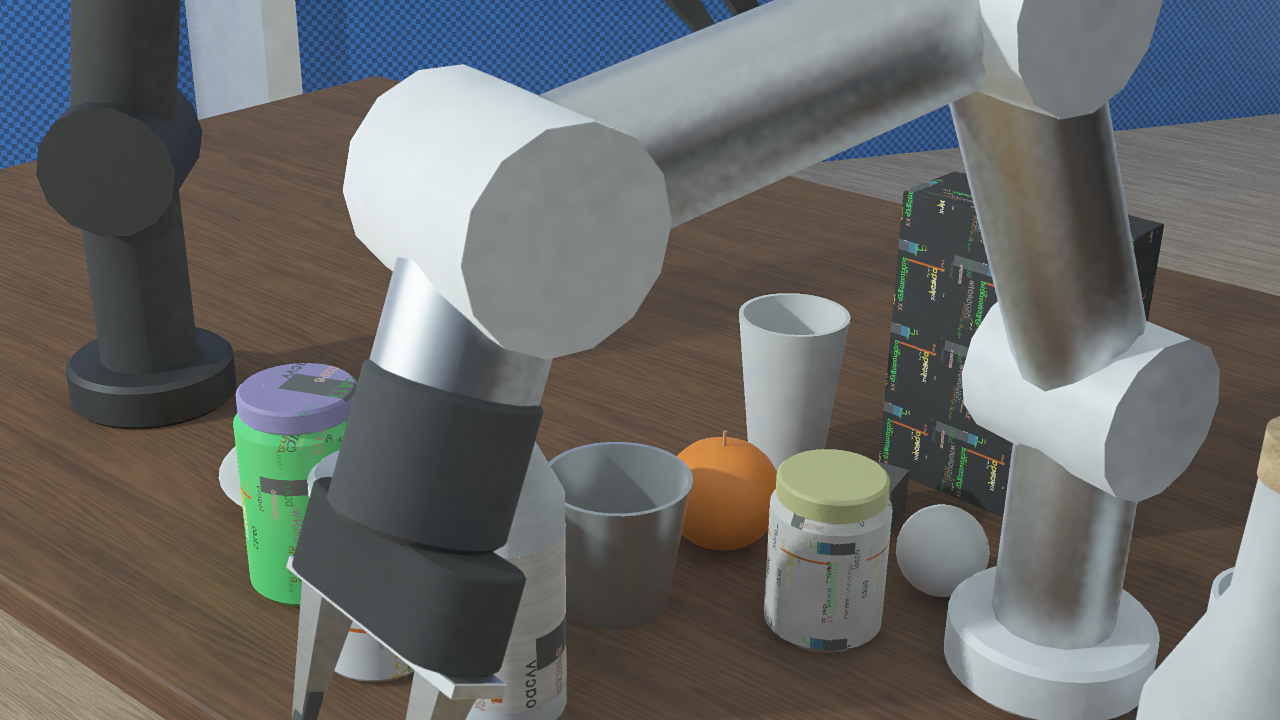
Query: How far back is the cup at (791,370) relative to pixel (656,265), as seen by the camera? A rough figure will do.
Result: 18 in
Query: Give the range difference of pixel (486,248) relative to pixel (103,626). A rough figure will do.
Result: -15 in
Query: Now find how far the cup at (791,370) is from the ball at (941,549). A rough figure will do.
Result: 7 in
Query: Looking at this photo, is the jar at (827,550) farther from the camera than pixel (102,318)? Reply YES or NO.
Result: NO
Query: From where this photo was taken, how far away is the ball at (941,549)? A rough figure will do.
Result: 36 in
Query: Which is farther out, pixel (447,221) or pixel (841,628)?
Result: Pixel (841,628)
